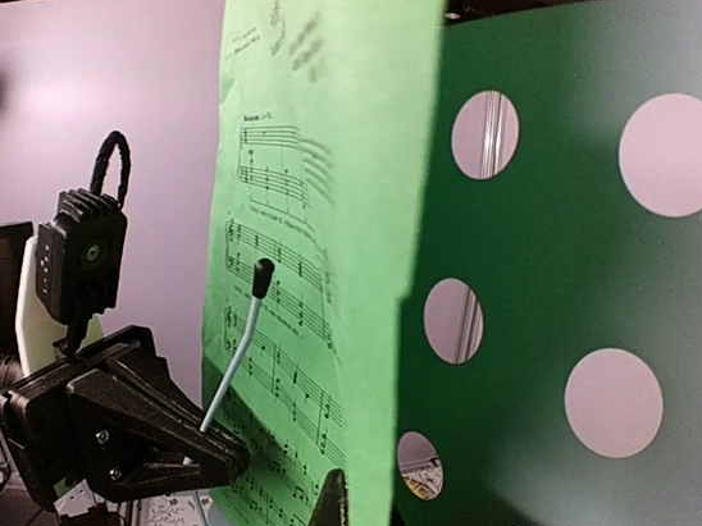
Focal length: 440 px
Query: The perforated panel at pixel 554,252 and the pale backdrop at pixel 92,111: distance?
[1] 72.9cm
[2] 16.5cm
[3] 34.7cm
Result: 1
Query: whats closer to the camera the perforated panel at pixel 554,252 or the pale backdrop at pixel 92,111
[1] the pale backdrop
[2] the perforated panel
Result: 2
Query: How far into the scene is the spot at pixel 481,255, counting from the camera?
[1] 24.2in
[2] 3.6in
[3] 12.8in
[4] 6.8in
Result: 2
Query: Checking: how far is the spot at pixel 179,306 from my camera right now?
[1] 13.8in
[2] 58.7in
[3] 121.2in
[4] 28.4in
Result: 4
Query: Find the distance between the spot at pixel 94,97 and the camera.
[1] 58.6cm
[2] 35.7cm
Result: 1
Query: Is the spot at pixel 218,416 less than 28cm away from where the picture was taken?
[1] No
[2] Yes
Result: 2
